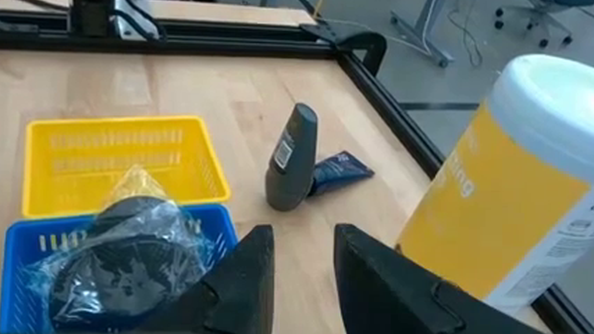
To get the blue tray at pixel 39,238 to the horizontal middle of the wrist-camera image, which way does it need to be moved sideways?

Right.

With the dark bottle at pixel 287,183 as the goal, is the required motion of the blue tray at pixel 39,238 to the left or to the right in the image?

Right.

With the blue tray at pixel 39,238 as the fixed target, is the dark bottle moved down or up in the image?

Down.

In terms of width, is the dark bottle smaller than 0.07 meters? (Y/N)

Y.

